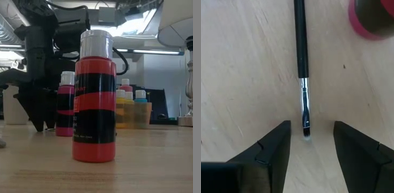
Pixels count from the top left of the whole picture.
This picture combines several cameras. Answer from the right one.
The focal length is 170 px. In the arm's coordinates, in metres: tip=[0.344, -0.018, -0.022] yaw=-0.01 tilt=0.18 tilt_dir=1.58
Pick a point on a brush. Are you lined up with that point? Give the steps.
Brush: at (302, 63)
Going straight down, the gripper lands at: (312, 128)
Offset right in the image ~ -0.006 m
Offset up in the image ~ 0.039 m
Image right, in the arm's axes = (cos(yaw), sin(yaw)) = (cos(-0.01), sin(-0.01)) = (1.000, -0.010)
Image up, in the arm's axes = (-sin(yaw), cos(yaw)) = (0.010, 1.000)
Move = offset right * image right + offset up * image up = -0.006 * (1.000, -0.010) + 0.039 * (0.010, 1.000) = (-0.006, 0.039) m
Target = tip + move = (0.344, -0.018) + (-0.006, 0.039) = (0.338, 0.021) m
Distance to move = sqrt((-0.006)**2 + 0.039**2) = 0.039 m
Lined up (within 0.02 m)? 0.039 >= 0.02, so no
